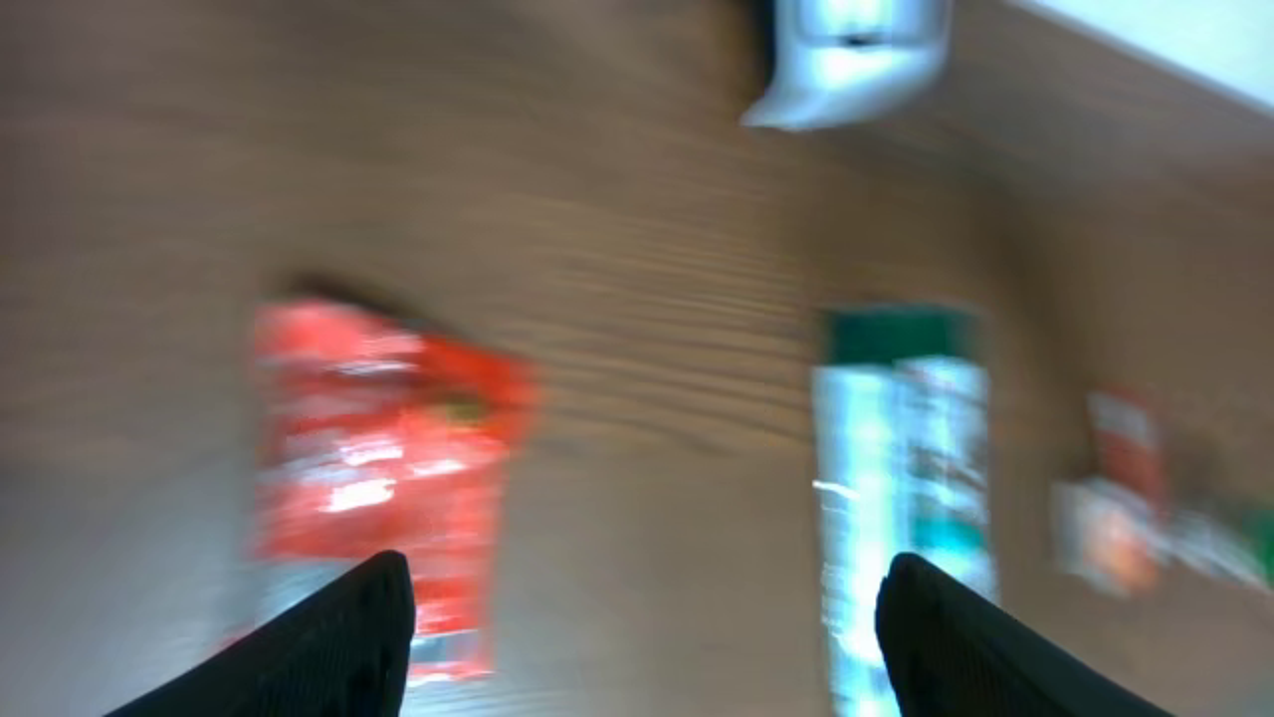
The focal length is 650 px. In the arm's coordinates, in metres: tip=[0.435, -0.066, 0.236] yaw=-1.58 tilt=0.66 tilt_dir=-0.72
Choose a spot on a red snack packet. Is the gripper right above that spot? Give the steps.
Red snack packet: at (395, 405)
Where the gripper would land: (420, 447)
Gap right in the picture: about -0.011 m
Gap up in the picture: about 0.018 m
Picture right, in the arm's axes = (cos(yaw), sin(yaw)) = (cos(-1.58), sin(-1.58)) = (-0.009, -1.000)
Picture up, in the arm's axes = (-sin(yaw), cos(yaw)) = (1.000, -0.009)
Move = gap right * picture right + gap up * picture up = -0.011 * (-0.009, -1.000) + 0.018 * (1.000, -0.009) = (0.018, 0.011) m
Goal = tip + move = (0.435, -0.066) + (0.018, 0.011) = (0.453, -0.055) m
Distance to move = sqrt(0.018^2 + 0.011^2) = 0.021 m
Lined up (within 0.02 m)? 0.021 >= 0.02, so no
